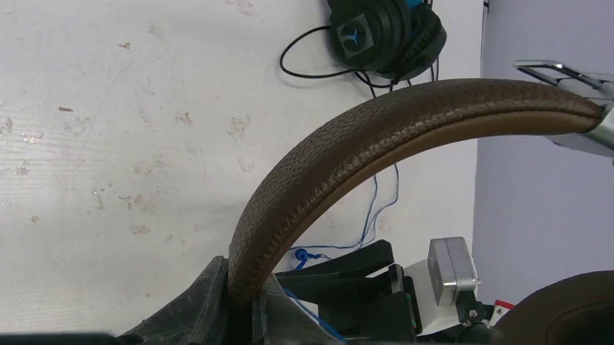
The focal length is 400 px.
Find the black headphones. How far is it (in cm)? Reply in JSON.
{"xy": [388, 37], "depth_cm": 48.1}
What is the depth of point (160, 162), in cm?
43.5
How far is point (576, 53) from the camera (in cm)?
66.1
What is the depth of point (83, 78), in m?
0.389
